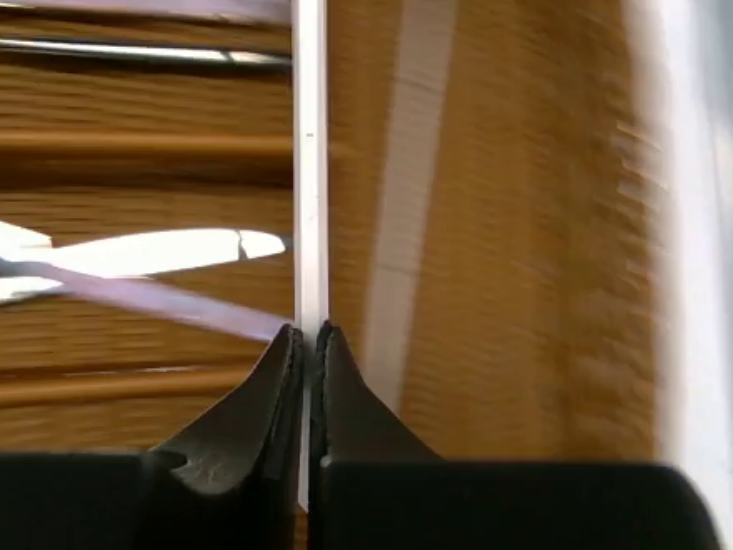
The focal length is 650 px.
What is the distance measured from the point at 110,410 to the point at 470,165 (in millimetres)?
197

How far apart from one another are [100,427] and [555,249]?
218 mm

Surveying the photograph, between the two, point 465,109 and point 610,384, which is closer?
point 610,384

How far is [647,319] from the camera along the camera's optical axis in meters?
0.269

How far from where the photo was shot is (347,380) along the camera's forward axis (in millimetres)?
109

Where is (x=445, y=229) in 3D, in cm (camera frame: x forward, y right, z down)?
(30.9, 3.7, -2.2)

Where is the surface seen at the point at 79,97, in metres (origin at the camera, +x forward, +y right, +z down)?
(0.273, -0.123, -0.076)

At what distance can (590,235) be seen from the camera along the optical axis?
28.6cm

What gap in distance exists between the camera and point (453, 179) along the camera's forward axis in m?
0.310

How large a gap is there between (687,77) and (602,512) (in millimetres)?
387

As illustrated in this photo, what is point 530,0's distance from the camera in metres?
0.309

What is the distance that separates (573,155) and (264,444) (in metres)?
0.248

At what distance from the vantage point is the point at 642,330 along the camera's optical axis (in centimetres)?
26.9

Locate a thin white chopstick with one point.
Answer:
(309,60)

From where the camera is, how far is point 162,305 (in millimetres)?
274

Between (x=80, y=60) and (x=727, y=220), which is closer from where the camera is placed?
(x=80, y=60)

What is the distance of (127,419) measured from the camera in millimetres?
277

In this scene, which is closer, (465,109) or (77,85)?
(77,85)
